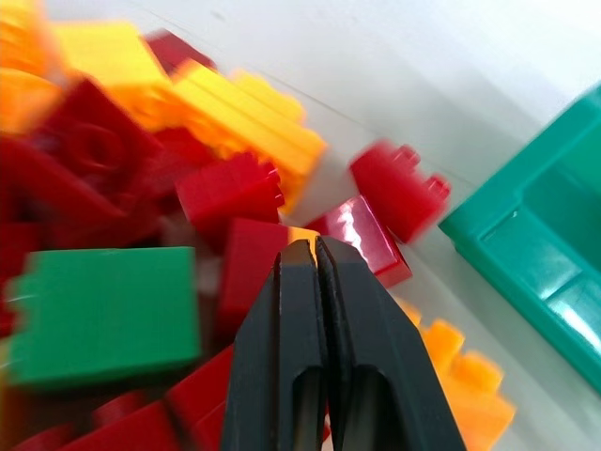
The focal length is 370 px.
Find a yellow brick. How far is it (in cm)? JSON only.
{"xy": [126, 60], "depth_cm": 13.7}
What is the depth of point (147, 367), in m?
0.092
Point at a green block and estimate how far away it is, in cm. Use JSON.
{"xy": [111, 314], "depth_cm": 9.4}
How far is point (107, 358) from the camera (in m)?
0.088
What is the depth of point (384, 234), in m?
0.132
